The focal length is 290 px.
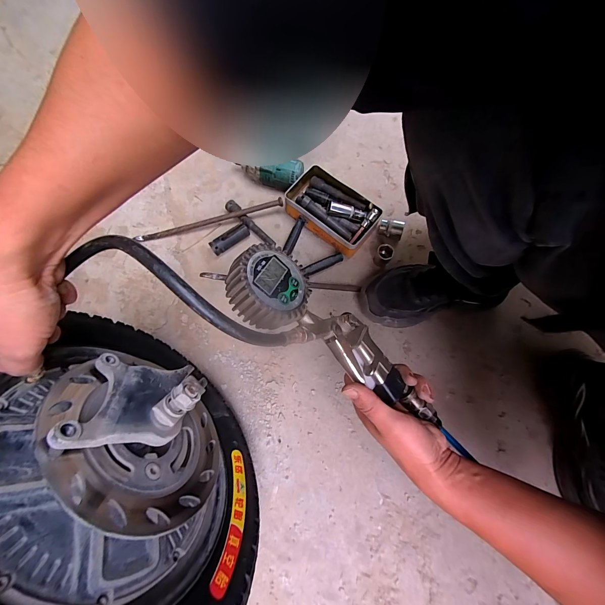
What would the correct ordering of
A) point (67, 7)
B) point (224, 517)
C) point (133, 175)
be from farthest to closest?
point (67, 7)
point (224, 517)
point (133, 175)

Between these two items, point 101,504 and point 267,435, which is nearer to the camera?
point 101,504

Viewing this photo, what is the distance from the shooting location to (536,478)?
0.465 meters

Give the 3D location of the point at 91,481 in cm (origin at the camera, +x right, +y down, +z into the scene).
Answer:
(-15.8, 13.4, 21.9)

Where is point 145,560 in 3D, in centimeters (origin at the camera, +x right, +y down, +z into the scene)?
(-13.3, 21.8, 24.6)

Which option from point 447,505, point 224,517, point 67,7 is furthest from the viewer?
point 67,7

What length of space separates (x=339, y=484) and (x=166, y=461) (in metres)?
0.292

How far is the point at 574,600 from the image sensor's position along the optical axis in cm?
22.0

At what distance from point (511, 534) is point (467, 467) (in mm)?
52

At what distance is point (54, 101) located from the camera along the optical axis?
152 millimetres

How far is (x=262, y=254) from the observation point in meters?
0.257

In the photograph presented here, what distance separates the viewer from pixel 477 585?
423 millimetres

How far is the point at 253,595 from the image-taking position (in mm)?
411

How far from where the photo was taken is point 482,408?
49.6 cm

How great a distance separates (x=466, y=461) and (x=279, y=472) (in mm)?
289

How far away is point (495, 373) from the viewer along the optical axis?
515mm

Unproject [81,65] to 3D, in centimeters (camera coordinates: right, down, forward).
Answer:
(-11.0, -11.8, 14.6)

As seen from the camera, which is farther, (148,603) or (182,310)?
(182,310)

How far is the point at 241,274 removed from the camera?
231 mm

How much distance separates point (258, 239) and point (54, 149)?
0.423 meters

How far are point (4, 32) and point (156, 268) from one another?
1.015 meters

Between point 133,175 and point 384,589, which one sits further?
point 384,589

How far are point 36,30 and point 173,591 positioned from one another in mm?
1155
